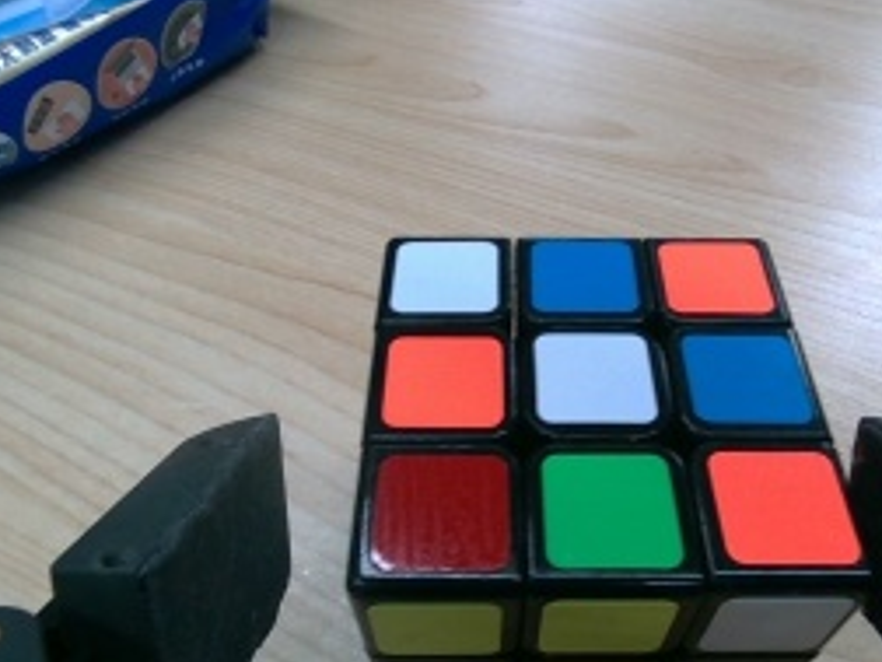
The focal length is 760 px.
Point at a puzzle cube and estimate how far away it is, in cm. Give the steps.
Position in the image: (593, 467)
Edge pixels: (358, 488), (841, 488)
Apparent size = 841 − 358 = 483 px
True size ≈ 4.7 cm
Distance = focal length × true size / apparent size = 760 × 4.7 / 483 = 7.4 cm
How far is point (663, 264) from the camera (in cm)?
9.1
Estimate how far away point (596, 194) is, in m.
0.211
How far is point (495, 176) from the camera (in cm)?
21.5
